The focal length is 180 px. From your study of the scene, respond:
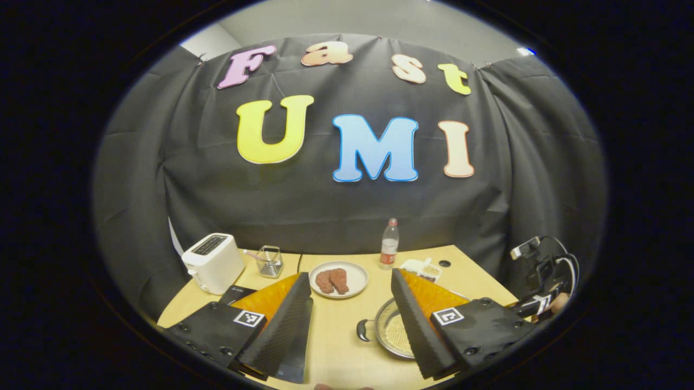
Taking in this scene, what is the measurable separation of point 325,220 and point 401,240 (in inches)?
13.35

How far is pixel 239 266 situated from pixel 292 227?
28.3 cm

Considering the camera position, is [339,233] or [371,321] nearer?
[371,321]

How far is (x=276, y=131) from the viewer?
1.872 ft

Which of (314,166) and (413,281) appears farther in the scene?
(314,166)

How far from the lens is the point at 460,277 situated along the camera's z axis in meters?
0.47

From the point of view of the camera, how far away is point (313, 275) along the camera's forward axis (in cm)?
54.0

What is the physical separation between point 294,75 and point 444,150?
2.472ft

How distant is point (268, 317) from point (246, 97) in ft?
2.66

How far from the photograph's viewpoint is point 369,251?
71.6cm

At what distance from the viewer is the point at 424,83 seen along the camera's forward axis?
58.1 centimetres

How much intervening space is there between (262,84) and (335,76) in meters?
0.32

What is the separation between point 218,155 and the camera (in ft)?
1.77

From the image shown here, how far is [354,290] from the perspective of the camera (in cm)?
47.7

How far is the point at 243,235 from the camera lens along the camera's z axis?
636mm

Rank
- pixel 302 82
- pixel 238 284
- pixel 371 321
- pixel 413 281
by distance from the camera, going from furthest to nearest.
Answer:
pixel 302 82 > pixel 238 284 > pixel 371 321 > pixel 413 281

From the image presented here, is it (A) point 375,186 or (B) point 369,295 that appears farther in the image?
(A) point 375,186

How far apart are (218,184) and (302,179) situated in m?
0.37

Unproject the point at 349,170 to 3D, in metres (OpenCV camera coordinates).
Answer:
(0.008, -0.111, 0.622)

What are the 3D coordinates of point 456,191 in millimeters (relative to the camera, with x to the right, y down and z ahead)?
(480, -28, 654)

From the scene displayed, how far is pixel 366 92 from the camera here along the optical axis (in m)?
0.58

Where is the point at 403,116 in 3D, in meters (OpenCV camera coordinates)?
(0.229, -0.373, 0.605)

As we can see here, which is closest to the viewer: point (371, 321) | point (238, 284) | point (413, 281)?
point (413, 281)
